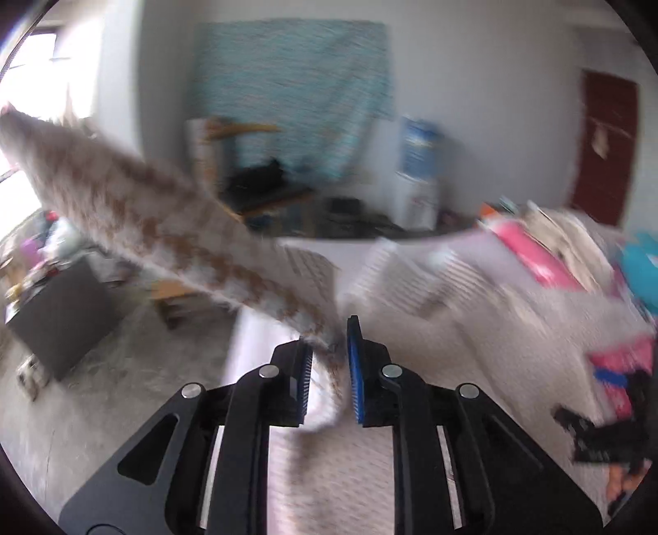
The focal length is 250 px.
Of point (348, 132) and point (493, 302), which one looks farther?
point (348, 132)

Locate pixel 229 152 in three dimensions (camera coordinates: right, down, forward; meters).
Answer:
(-0.682, -0.740, 1.496)

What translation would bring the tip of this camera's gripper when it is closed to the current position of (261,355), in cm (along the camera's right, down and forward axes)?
(-8.4, 8.0, 15.5)

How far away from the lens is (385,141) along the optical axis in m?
1.614

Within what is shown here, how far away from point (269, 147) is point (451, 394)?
5.715 feet

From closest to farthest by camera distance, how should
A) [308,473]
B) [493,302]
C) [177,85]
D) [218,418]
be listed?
[218,418] < [308,473] < [493,302] < [177,85]

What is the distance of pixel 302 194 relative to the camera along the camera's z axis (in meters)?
1.079

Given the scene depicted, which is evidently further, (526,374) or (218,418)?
(526,374)

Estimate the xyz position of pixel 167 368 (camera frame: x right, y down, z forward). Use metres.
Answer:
(-0.608, 0.399, 0.735)

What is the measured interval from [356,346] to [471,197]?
2270mm

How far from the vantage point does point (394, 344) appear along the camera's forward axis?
0.281 m

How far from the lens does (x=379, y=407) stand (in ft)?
0.223

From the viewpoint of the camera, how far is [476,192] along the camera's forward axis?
6.185 feet

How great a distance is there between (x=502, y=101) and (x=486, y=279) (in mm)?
2078

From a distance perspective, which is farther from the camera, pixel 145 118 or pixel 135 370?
pixel 145 118

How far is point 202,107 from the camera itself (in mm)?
1296

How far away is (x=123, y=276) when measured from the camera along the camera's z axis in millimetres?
1139

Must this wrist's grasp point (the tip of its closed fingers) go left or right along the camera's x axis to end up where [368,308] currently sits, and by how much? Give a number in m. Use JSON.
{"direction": "right", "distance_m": 0.051}

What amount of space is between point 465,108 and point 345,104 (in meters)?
0.954

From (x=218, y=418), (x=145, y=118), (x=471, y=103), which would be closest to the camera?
(x=218, y=418)

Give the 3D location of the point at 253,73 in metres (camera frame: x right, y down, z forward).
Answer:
(-0.489, -1.212, 1.231)

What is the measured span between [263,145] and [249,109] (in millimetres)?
272

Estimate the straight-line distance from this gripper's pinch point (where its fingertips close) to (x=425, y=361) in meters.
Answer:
0.183

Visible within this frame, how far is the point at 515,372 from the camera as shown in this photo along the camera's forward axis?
228 millimetres

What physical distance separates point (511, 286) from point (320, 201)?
1.440 metres

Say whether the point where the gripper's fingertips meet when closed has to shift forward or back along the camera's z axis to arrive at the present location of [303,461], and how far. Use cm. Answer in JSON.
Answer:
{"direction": "forward", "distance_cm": 4.3}

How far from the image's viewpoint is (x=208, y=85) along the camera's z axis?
1219 millimetres
